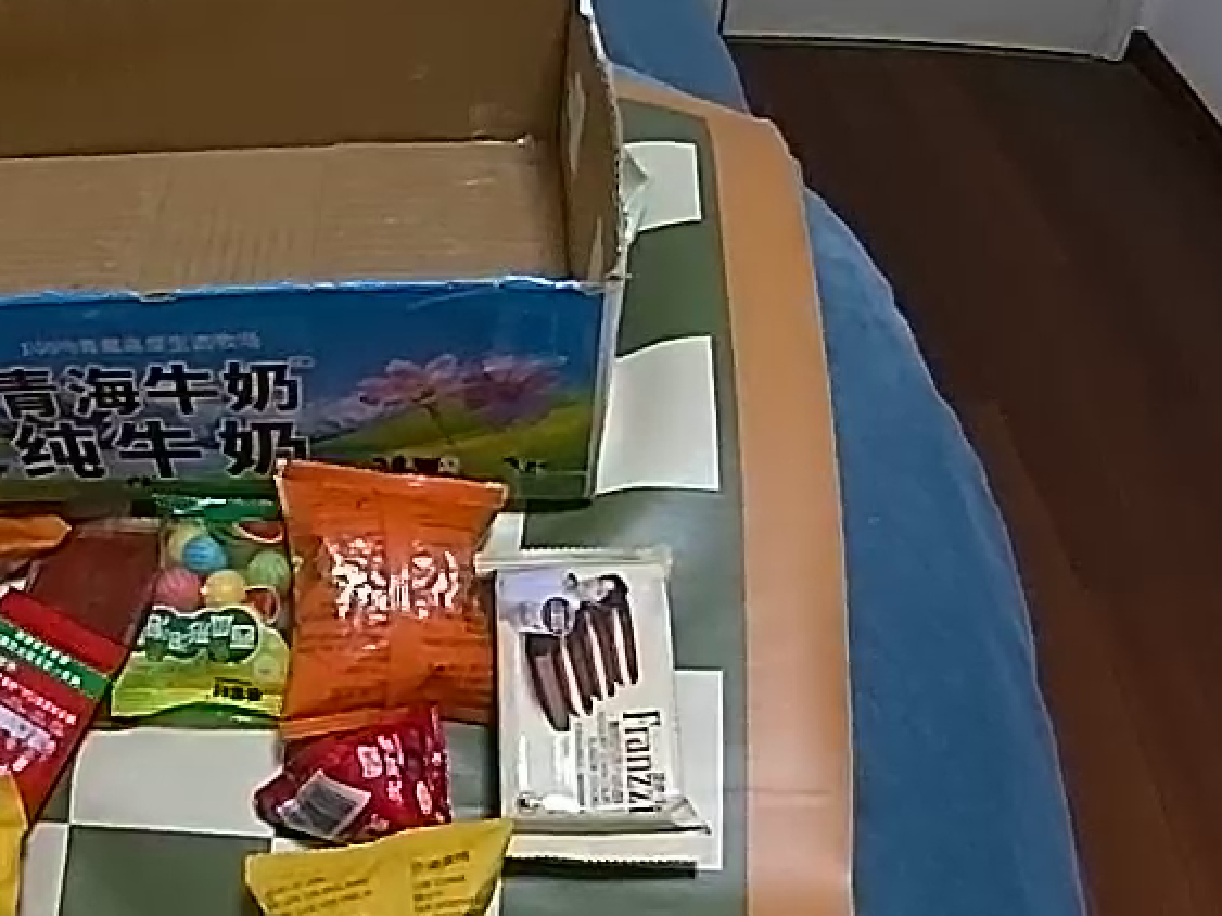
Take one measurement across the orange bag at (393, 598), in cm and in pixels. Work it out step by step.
Real size ≈ 8.5 cm
Opposite edges: (391, 474), (395, 713)
Size in pixels = sqrt((395 - 391)^2 + (713 - 474)^2) = 239 px
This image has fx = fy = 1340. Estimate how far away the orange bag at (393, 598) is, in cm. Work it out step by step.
Distance = focal length * real size / size in pixels = 1340 * 8.5 / 239 = 47.7 cm
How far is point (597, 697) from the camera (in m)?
0.457
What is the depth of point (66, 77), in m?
0.593
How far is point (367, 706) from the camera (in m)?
0.461
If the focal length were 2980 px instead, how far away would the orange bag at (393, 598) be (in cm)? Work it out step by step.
Distance = focal length * real size / size in pixels = 2980 * 8.5 / 239 = 106.0 cm
